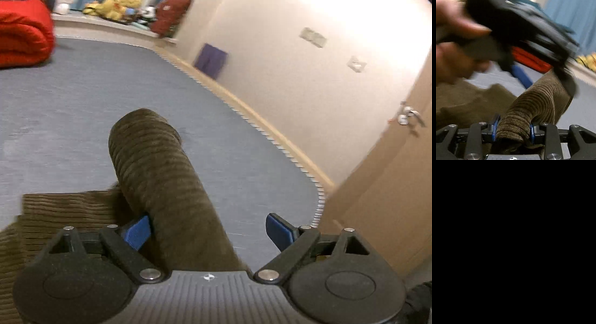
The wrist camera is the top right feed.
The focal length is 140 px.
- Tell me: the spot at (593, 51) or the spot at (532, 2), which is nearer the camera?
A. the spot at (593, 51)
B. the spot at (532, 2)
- B. the spot at (532, 2)
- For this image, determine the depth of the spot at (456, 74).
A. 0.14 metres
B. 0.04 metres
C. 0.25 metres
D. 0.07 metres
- A. 0.14 metres
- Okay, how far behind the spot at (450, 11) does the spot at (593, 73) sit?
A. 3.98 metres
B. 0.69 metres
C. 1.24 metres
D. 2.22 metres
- C. 1.24 metres
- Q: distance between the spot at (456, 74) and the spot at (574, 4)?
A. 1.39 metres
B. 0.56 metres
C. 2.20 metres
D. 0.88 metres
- C. 2.20 metres
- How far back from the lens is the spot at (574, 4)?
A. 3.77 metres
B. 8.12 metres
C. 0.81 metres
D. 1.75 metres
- D. 1.75 metres
